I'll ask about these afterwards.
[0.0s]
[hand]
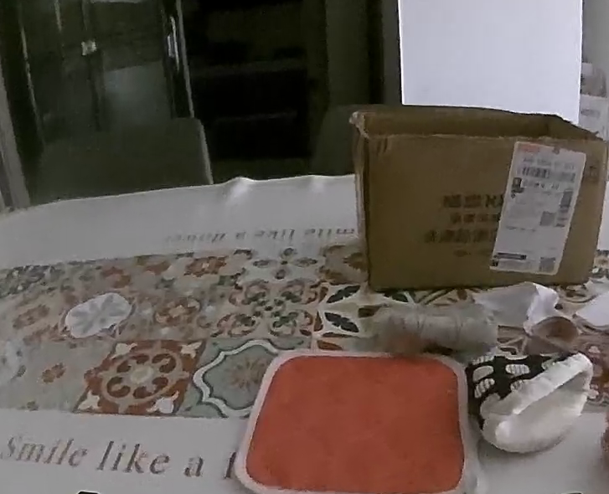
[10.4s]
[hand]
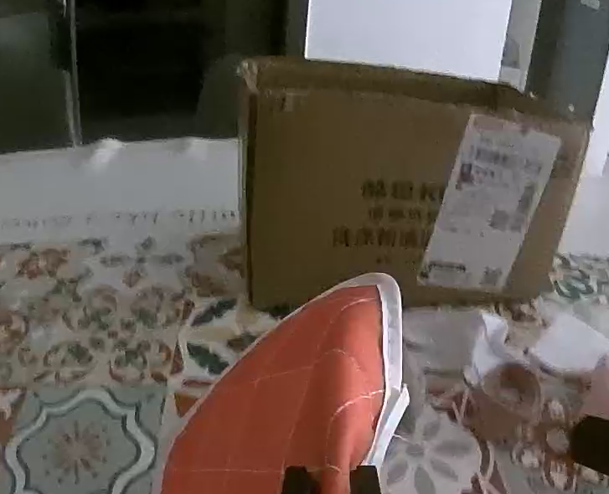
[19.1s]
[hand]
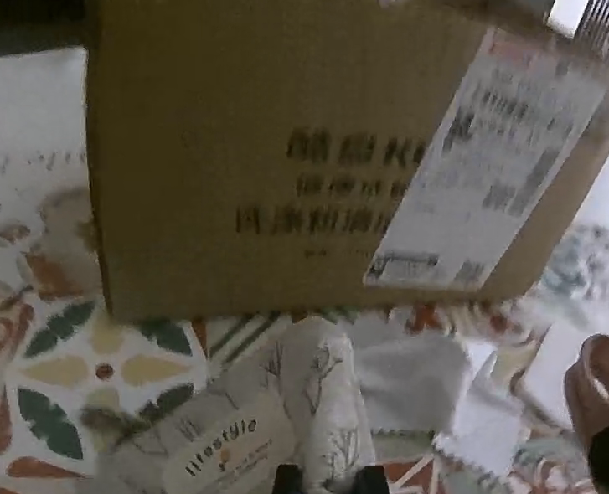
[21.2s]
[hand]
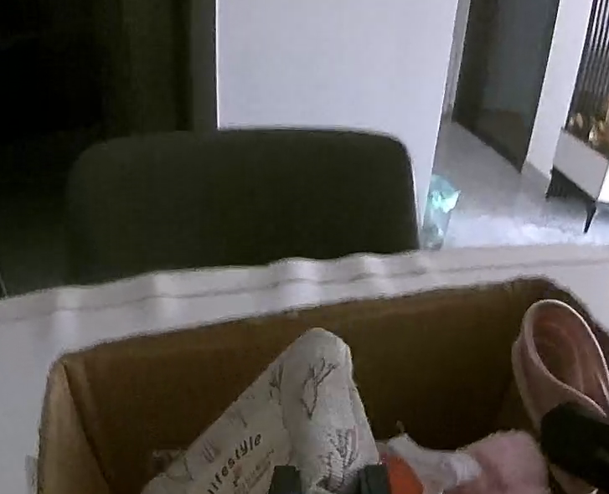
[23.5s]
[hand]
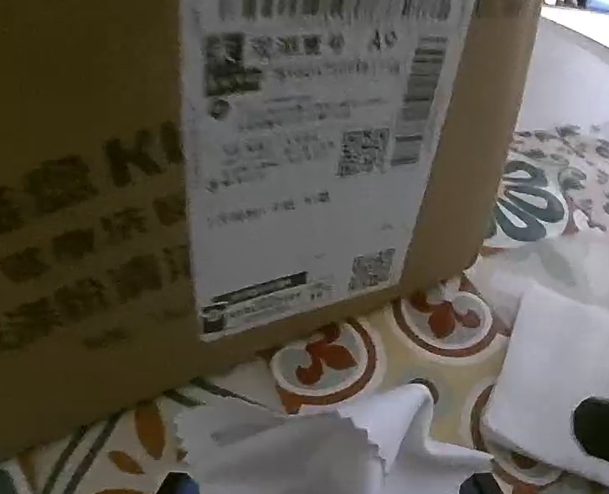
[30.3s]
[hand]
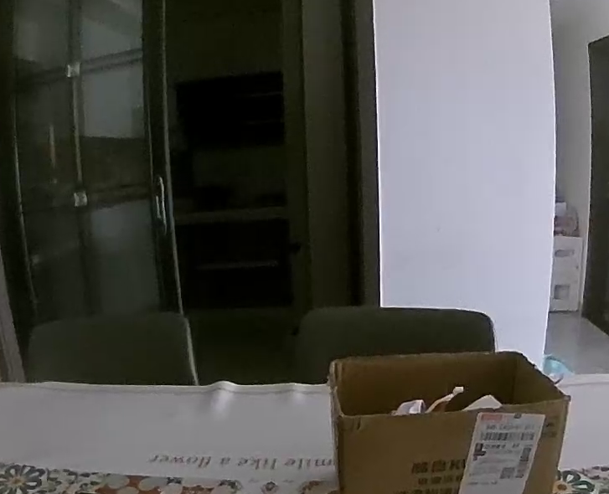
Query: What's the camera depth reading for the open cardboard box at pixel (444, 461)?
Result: 45.0 centimeters
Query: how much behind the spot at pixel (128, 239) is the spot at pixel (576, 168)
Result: 173.5 centimeters
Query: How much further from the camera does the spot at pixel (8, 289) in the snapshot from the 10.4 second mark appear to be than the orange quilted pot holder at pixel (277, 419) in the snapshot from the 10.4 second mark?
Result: 22.8 centimeters
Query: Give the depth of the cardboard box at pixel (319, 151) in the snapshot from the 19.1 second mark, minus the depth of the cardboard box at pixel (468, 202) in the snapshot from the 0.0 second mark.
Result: -25.6 centimeters
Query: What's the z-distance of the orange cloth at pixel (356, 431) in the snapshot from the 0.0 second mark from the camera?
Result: 31.8 centimeters
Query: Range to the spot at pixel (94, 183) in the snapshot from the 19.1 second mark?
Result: 17.5 centimeters
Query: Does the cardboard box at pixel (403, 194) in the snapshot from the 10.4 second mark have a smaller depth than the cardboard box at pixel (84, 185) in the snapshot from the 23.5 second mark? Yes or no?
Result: No
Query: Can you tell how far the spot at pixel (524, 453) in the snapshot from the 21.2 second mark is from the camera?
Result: 19.5 centimeters
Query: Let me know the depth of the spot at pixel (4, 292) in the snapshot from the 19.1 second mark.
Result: 22.7 centimeters
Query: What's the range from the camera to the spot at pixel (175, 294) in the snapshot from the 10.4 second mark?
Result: 37.4 centimeters
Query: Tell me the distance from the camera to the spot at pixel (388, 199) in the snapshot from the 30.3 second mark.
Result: 164.0 centimeters
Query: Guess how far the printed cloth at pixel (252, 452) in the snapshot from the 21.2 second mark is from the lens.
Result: 13.3 centimeters
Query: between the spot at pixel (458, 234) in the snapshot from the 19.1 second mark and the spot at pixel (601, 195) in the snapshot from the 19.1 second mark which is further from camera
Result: The spot at pixel (601, 195) in the snapshot from the 19.1 second mark
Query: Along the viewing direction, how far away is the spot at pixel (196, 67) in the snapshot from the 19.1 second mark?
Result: 15.5 centimeters
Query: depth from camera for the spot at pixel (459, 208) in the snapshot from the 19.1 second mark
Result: 22.6 centimeters
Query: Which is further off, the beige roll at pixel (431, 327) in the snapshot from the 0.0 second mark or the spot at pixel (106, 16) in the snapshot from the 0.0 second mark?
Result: The spot at pixel (106, 16) in the snapshot from the 0.0 second mark
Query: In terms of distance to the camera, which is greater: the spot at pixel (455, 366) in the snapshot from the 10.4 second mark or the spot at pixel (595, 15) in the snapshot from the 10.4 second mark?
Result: The spot at pixel (595, 15) in the snapshot from the 10.4 second mark
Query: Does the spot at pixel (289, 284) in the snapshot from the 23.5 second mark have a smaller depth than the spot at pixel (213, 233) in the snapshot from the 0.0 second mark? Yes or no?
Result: Yes
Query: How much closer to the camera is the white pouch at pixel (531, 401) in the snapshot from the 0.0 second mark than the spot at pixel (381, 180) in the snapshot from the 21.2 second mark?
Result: 26.3 centimeters
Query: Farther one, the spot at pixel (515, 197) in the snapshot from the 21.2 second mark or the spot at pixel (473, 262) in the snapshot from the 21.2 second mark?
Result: The spot at pixel (515, 197) in the snapshot from the 21.2 second mark
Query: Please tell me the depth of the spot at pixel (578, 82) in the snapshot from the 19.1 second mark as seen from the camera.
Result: 19.1 centimeters
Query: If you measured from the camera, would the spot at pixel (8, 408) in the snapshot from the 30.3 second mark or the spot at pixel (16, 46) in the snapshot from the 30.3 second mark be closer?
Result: The spot at pixel (8, 408) in the snapshot from the 30.3 second mark
